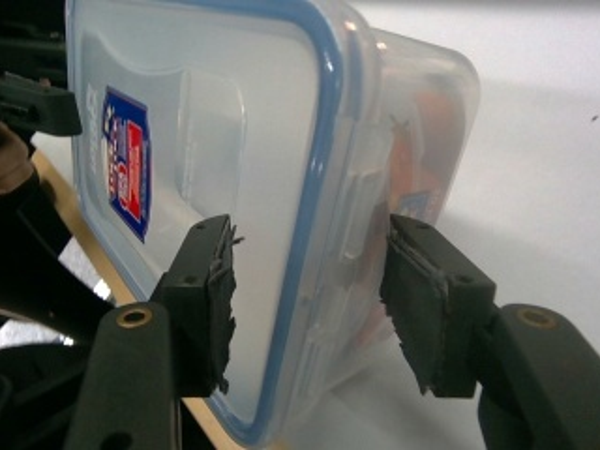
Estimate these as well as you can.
1. What depth does the camera see pixel (488, 119) at? Round it.
19 centimetres.
2. how far away is pixel (179, 201) from pixel (522, 66)
Round it.
17 centimetres.
3. Find the depth of pixel (179, 201). Round it.
17 centimetres.
4. Along the camera's depth axis, how much farther is pixel (522, 66) than pixel (422, 374)? Round it.
11 centimetres.
5. depth check: pixel (98, 74) beyond pixel (325, 372)?
Yes.
